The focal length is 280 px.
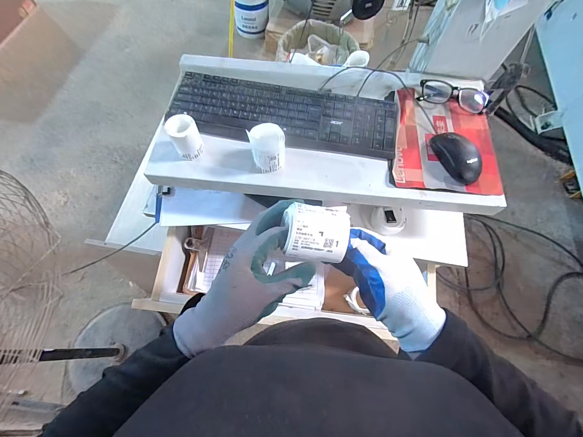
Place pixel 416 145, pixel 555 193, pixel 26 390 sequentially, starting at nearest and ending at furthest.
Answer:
pixel 416 145, pixel 26 390, pixel 555 193

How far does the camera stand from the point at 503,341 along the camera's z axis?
1.393 meters

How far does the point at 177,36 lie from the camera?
215.4 cm

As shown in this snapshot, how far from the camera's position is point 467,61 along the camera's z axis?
546 millimetres

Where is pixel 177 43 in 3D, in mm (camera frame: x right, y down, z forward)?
(-879, -1355, 2140)

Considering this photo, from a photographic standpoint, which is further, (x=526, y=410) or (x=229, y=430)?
(x=526, y=410)

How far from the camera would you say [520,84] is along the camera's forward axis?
2.157 meters

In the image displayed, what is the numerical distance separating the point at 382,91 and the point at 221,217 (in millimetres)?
429

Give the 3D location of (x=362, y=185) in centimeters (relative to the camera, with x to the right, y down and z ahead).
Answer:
(12.4, -5.8, 48.8)

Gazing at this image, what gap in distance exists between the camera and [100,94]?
6.161ft

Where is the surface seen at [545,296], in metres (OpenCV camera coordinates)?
(1.378, 0.422, 1.505)

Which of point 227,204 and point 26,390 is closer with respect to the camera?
point 227,204

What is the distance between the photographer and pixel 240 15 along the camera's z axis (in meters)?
2.006

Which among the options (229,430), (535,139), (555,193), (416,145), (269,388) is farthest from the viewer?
(535,139)

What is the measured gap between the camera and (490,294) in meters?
1.501

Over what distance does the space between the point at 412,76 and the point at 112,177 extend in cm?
173.2

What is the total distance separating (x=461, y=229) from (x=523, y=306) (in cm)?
132.4

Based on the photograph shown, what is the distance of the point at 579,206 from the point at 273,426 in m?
2.275

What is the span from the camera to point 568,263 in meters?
1.579

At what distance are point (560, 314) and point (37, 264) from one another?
2179mm

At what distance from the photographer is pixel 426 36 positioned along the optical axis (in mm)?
568

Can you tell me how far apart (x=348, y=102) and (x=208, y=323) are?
0.457 meters

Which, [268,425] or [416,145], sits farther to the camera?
[416,145]
